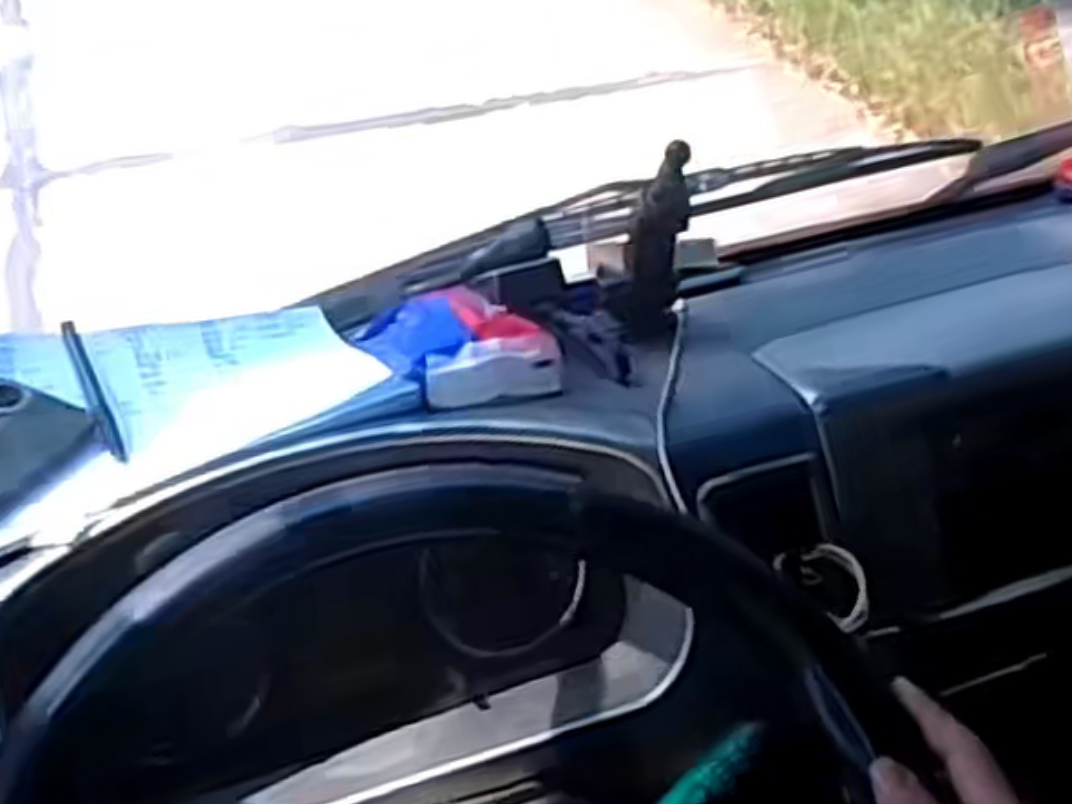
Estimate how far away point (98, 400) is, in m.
0.76
